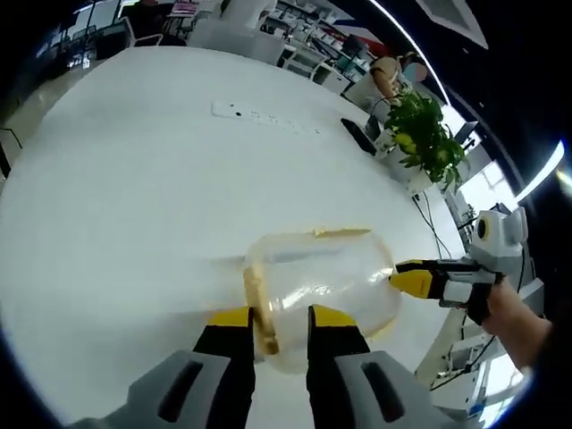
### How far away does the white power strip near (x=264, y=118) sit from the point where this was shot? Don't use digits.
thirty-four centimetres

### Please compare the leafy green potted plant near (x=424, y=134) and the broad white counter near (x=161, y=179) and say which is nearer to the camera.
the broad white counter

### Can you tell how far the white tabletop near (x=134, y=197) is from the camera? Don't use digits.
sixteen centimetres

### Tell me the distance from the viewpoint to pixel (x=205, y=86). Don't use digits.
thirty-two centimetres

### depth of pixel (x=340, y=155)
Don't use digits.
forty-one centimetres

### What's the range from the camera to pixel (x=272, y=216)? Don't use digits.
twenty-four centimetres

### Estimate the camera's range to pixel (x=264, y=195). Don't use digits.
twenty-five centimetres

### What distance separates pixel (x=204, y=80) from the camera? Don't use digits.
thirty-three centimetres

